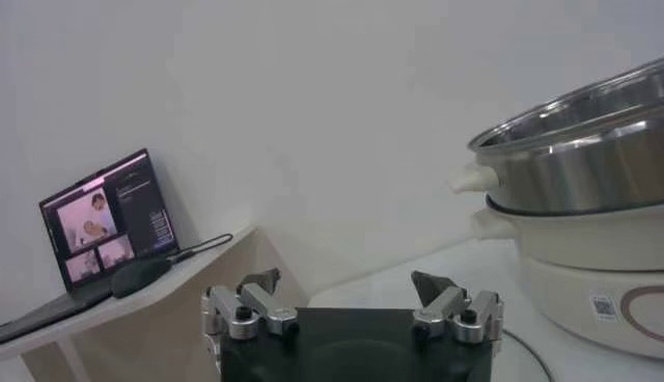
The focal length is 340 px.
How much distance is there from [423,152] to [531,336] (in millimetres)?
391

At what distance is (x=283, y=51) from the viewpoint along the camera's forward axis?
0.70 metres

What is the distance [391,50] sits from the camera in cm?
66.2

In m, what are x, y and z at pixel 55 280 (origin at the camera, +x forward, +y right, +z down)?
(0.935, -0.771, 0.244)

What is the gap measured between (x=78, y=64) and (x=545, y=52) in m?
1.01

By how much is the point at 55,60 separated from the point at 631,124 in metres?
1.09

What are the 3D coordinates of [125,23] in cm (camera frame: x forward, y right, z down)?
(76.4, -47.3, -38.2)

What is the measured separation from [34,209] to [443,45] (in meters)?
1.09

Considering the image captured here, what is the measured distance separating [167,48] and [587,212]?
823 mm

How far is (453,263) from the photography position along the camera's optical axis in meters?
0.63

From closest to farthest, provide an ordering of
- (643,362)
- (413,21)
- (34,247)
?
(643,362) → (413,21) → (34,247)

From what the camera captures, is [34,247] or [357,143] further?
[34,247]

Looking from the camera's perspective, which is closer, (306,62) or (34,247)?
(306,62)

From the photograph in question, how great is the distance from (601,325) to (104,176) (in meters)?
0.97

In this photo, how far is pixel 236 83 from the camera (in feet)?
2.42

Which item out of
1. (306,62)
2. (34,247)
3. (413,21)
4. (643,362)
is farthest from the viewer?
(34,247)

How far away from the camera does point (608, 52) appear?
58.6 centimetres

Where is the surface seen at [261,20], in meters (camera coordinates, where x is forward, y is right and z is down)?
(0.702, -0.149, -0.356)

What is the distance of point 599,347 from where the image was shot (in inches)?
13.20

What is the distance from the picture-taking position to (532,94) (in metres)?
0.62

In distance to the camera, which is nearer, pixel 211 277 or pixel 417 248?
pixel 417 248

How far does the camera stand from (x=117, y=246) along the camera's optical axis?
83.0 centimetres

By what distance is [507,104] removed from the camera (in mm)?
638
